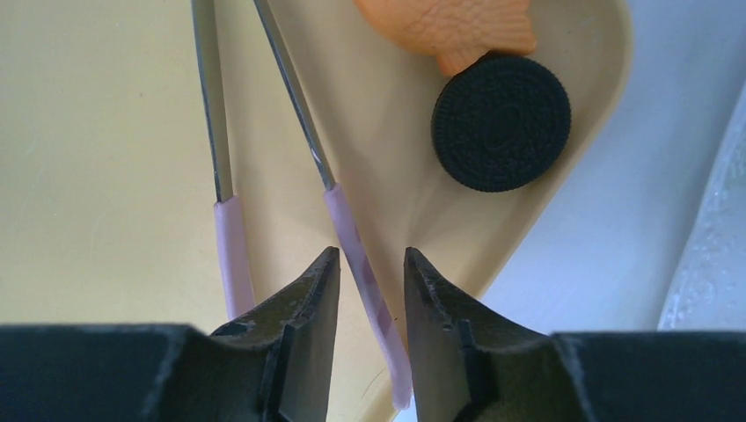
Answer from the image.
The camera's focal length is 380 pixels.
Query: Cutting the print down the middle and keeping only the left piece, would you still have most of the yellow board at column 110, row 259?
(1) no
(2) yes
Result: 2
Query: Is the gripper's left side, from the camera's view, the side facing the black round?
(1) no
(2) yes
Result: 1
